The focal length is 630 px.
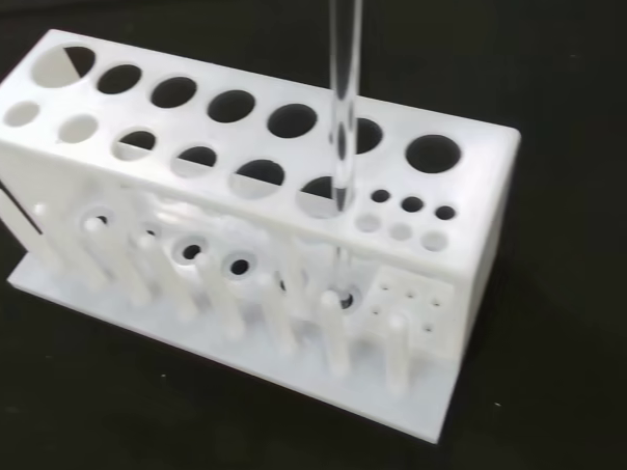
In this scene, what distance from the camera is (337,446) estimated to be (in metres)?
0.273

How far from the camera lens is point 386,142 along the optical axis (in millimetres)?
248

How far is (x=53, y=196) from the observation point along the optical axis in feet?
1.102

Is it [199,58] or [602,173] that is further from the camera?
[199,58]

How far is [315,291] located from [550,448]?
121 mm

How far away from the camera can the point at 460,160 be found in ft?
0.786

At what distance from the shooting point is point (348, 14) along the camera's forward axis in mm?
170

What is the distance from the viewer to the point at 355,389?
10.98 inches

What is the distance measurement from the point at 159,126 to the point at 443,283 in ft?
0.471

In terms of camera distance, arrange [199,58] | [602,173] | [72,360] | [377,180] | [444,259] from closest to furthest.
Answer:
[444,259] < [377,180] < [72,360] < [602,173] < [199,58]

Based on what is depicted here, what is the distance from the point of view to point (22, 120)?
0.288m

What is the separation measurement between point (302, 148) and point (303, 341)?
0.309 ft

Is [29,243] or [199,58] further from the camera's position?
[199,58]

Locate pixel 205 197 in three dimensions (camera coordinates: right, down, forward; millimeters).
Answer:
(-41, -14, 242)

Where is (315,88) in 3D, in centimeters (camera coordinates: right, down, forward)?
(0.1, -6.2, 26.9)

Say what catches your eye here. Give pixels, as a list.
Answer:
- glass rod (343,104)

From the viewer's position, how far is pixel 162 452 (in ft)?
0.918

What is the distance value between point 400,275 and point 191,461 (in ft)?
0.406
